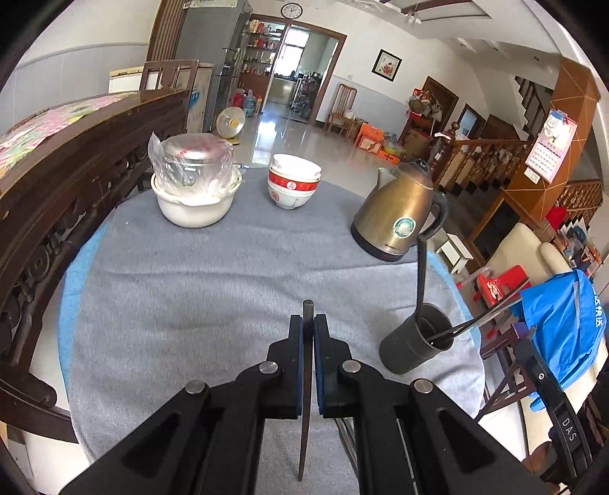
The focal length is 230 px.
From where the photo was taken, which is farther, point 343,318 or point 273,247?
point 273,247

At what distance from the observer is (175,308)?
299 millimetres

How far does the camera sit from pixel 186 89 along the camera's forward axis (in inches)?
22.30

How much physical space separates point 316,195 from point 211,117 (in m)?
2.420

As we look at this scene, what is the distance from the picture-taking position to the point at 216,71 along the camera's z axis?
173.9cm

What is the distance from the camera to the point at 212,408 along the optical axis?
6.1 centimetres

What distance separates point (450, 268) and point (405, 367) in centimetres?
186.1

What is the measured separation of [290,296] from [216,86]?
2680mm

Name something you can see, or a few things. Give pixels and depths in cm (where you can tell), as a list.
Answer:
- grey cloth (198, 289): 33.4 cm
- wrapped metal pot (196, 187): 34.7 cm
- dark wooden bench (76, 183)
- dark utensil holder cup (415, 348): 28.0 cm
- brass kettle (400, 213): 45.2 cm
- dark chopstick (307, 381)

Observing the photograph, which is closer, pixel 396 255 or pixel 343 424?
pixel 343 424

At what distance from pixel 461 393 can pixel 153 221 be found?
27.17 inches

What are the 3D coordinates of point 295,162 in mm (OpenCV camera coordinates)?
(-19, -225, 499)

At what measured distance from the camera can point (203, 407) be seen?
58 millimetres

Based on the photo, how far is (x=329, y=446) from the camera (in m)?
0.227

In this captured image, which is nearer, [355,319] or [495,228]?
[355,319]

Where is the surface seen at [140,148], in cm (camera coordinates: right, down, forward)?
(-43.7, -30.2, 45.6)

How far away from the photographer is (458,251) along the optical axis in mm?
1690

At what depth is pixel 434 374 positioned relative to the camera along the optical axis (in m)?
0.343
